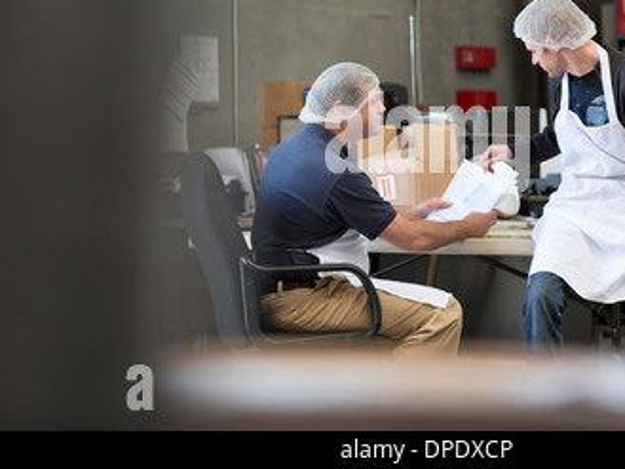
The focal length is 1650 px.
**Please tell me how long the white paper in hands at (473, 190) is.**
0.9 feet

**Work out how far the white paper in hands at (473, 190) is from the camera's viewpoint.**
15.4 feet

